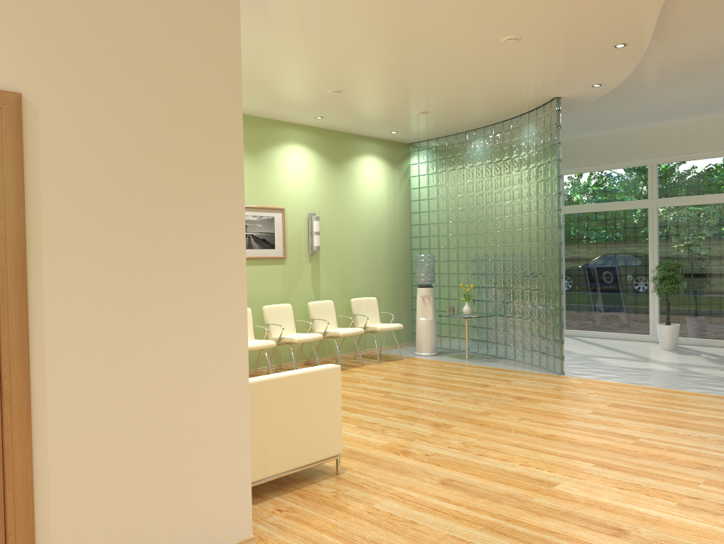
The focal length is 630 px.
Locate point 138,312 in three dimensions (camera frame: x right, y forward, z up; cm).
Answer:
(-99, 278, -18)

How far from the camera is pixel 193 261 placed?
2976 millimetres

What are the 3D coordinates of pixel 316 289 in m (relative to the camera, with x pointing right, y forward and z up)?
(-0.65, 8.96, -0.25)

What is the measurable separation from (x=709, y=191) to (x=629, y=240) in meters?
1.41

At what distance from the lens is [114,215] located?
2705mm

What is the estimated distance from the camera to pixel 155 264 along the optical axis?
9.32 feet

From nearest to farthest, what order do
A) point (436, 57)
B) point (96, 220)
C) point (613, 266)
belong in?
1. point (96, 220)
2. point (436, 57)
3. point (613, 266)

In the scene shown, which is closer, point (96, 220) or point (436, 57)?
point (96, 220)

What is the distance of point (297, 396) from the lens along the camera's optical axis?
3.98 m

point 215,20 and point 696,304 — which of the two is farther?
point 696,304

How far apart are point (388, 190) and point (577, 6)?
544cm

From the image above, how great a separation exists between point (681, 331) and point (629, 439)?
5933 mm

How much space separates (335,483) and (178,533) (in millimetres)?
1362

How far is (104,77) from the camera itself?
267 cm

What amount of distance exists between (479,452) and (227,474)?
87.6 inches

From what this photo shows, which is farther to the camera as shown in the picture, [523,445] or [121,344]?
[523,445]

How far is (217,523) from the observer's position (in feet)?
10.1

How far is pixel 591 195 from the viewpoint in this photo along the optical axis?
1100 cm

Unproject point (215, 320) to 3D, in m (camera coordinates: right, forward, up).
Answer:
(-0.72, 3.06, -0.24)

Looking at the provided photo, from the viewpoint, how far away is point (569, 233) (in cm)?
1131

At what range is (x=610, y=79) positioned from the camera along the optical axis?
6808mm

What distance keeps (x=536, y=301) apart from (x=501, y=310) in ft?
2.69

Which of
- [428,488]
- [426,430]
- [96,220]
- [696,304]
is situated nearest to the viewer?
[96,220]
